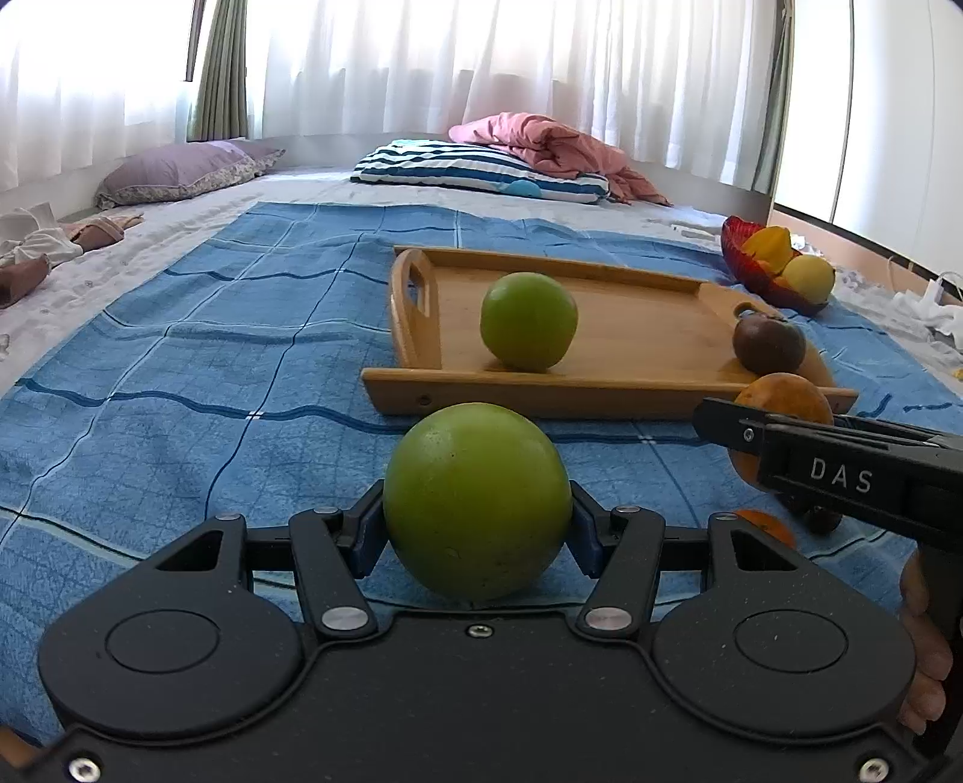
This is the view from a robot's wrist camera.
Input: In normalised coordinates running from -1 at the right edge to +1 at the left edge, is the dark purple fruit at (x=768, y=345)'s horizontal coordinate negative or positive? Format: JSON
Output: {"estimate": "negative"}
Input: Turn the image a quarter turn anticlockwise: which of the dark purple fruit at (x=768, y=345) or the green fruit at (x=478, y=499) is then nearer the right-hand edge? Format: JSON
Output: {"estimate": "the green fruit"}
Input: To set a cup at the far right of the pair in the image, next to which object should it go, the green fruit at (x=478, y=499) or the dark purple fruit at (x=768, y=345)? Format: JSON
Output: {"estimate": "the dark purple fruit"}
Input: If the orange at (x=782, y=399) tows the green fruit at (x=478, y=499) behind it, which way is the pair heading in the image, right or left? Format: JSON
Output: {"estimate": "right"}
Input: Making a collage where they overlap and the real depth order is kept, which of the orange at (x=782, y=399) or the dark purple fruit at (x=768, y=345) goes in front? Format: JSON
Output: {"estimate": "the orange"}
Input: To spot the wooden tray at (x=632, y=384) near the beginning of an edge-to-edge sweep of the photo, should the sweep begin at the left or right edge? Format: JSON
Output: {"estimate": "right"}
